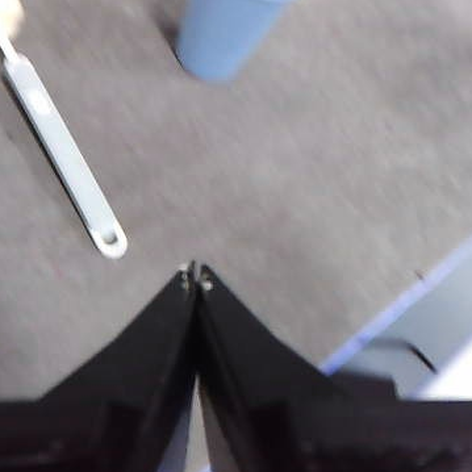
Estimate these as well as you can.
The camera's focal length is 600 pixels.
Question: Lining up with the cup at (218,19) — what's the left/right and up/down move for the gripper in cm? Digits only. Positive means right and up.
Answer: 1.8, 1.6

Question: Side offset from my fingertips to the handle at (108,236) in cm? Digits only. Positive means right.
Answer: -5.7

Question: After a 9.4 cm push forward along its pointing axis, is the end effector still shy of the handle at (108,236)?
Answer: Yes

Question: Determine the axial distance between the fingertips and the cup at (218,19). Measure in cm. Digits only.
Answer: 35.5

